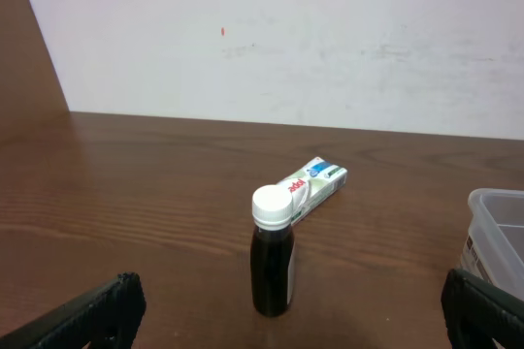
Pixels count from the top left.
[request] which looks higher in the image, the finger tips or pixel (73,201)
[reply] Pixel (73,201) is higher in the image.
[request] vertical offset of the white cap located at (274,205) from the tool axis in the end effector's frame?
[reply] The TCP, moving up or down in the end effector's frame to center on the white cap located at (274,205), needs to go 47 mm down.
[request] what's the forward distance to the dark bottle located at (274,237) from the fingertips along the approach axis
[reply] Measured along the approach axis, the fingertips are short of the dark bottle located at (274,237) by 119 mm.
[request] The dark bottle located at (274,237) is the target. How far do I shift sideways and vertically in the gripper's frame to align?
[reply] Aligning the claw with the dark bottle located at (274,237) in the end effector's frame takes 8 mm left and 72 mm down.
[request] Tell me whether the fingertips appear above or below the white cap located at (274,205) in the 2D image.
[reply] In the 2D image, the fingertips are below the white cap located at (274,205).
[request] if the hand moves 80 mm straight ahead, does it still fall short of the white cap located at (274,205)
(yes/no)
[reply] Yes.
